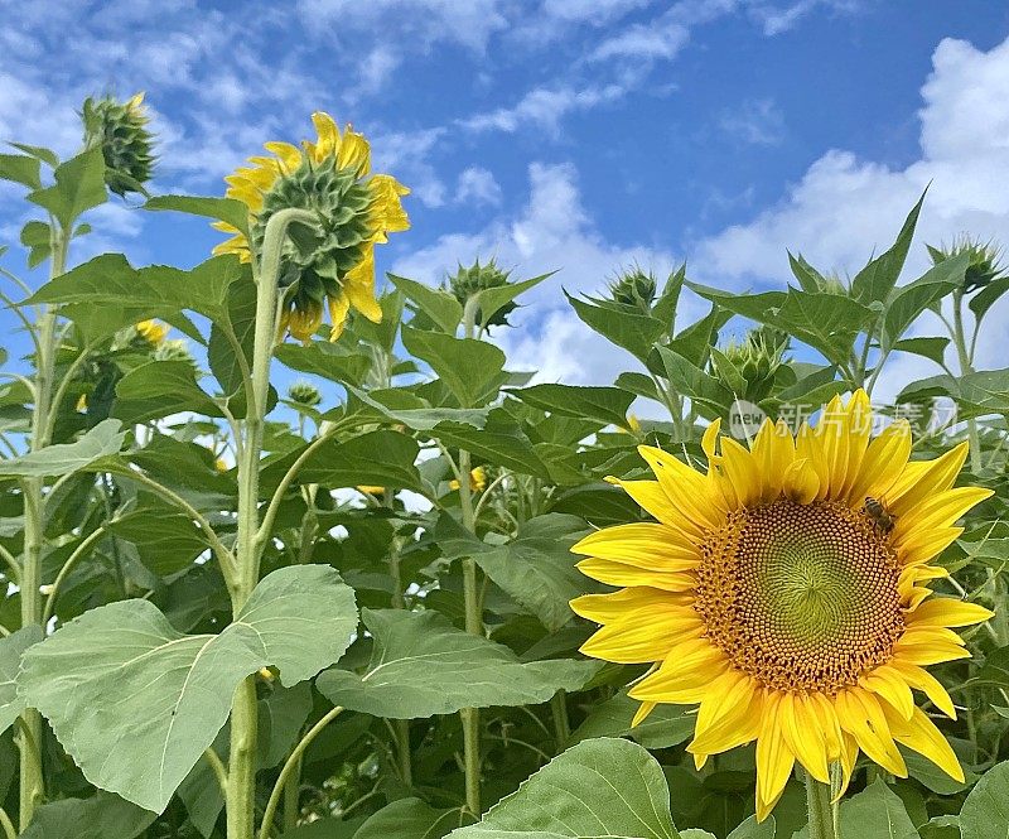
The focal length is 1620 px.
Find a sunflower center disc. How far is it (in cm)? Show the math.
Location: (801, 594)
Edges: (703, 559), (902, 632)
Size in pixels = √((902 − 703)² + (632 − 559)²) = 212 px
Actual size ≈ 9.1 cm
Distance = focal length × actual size ÷ size in pixels = 1620 × 9.1 ÷ 212 = 69.5 cm
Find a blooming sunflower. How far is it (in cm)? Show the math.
Location: (791, 596)
Edges: (571, 603), (988, 611)
Size in pixels = √((988 − 571)² + (611 − 603)²) = 417 px
Actual size ≈ 17.8 cm
Distance = focal length × actual size ÷ size in pixels = 1620 × 17.8 ÷ 417 = 69.2 cm
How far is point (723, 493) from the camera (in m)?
0.696
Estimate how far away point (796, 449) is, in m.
0.700
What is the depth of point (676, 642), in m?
0.694
